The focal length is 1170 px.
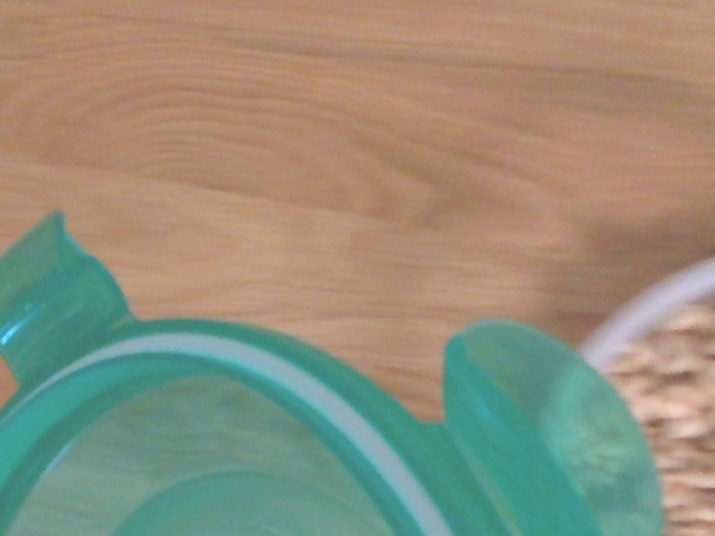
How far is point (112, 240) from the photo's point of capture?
0.398 m

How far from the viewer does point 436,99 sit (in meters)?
0.415

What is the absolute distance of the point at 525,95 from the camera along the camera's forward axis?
1.379 feet

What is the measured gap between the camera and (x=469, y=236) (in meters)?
0.417

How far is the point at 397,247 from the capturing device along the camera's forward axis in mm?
413

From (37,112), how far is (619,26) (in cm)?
20.5

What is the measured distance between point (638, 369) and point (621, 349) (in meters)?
0.013

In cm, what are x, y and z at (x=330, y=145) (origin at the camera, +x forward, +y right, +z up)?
(41.0, -0.9, 4.3)

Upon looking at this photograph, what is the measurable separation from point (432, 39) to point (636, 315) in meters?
0.118

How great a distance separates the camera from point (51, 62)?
0.396 m

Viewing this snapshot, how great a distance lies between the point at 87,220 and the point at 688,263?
0.700ft

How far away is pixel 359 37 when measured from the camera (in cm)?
41.1

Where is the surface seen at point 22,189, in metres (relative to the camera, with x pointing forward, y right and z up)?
(0.394, -0.114, 0.027)

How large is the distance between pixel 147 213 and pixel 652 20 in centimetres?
19.1

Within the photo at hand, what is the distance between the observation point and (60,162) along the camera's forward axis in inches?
15.59

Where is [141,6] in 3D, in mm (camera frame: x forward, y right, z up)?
(400, -74, 89)

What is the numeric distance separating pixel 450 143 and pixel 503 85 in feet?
0.091

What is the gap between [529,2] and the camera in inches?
16.54
